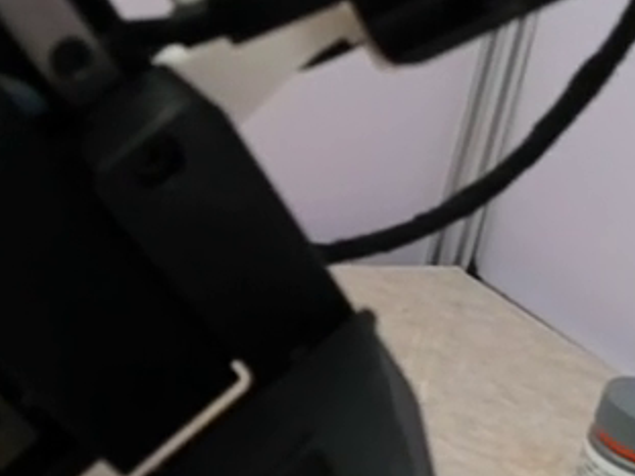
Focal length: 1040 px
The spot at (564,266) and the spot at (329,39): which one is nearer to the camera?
The spot at (329,39)
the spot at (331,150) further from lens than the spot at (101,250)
Yes
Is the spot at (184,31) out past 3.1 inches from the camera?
Yes
